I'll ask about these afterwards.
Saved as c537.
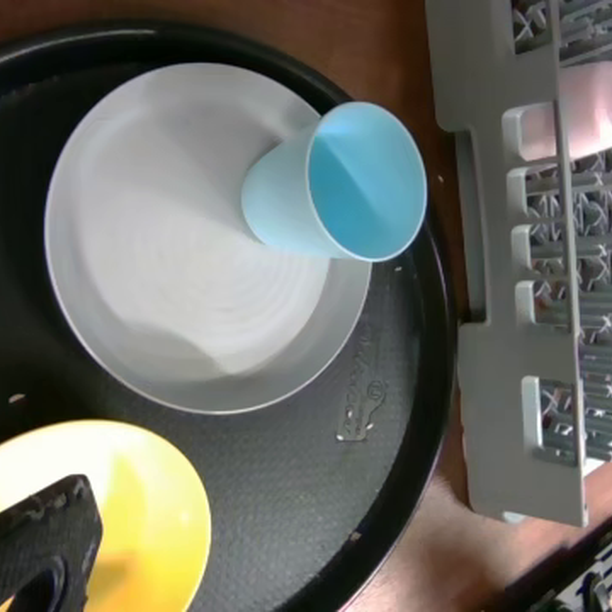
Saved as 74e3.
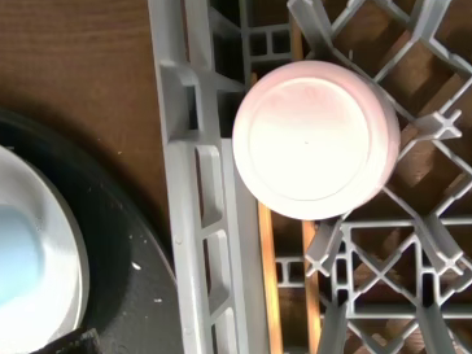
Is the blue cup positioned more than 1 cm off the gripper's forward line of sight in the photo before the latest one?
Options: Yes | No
Yes
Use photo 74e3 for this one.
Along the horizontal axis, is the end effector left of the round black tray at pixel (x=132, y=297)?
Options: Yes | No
No
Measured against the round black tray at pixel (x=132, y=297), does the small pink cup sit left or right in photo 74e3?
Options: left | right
right
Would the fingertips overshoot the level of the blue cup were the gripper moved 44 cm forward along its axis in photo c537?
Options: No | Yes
Yes
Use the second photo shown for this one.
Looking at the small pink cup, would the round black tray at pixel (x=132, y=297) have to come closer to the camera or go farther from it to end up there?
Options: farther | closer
closer
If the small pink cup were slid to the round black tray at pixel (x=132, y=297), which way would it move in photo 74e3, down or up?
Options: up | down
down
